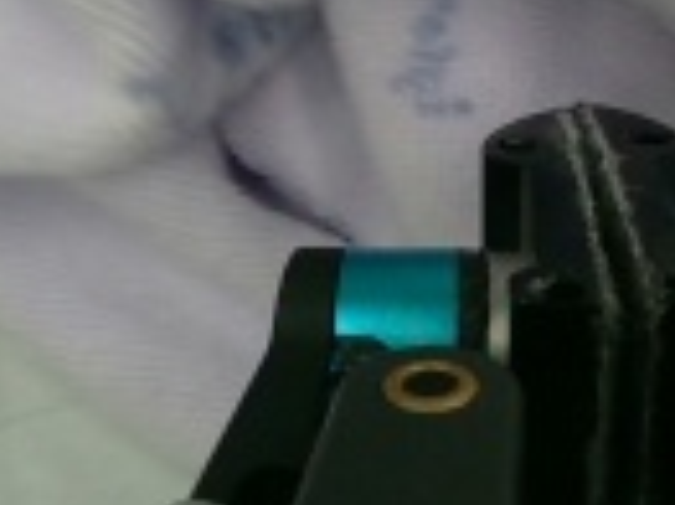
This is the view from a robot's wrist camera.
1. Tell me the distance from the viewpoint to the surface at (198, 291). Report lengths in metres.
~0.16 m
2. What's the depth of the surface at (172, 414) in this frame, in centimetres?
~15 cm
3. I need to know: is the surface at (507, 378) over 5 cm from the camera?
yes
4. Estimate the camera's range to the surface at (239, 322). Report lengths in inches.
~6 in
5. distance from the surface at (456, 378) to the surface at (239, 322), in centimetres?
~8 cm
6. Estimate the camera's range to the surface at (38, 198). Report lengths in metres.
~0.16 m
